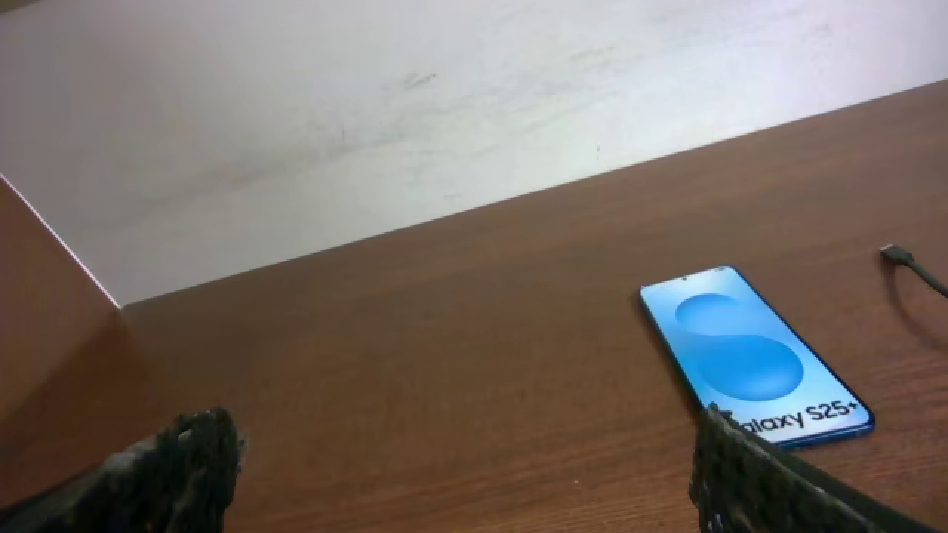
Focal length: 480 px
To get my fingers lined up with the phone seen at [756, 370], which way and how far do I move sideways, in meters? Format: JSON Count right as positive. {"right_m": 0.168}
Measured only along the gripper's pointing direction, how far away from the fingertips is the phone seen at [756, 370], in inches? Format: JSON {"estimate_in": 6.3}
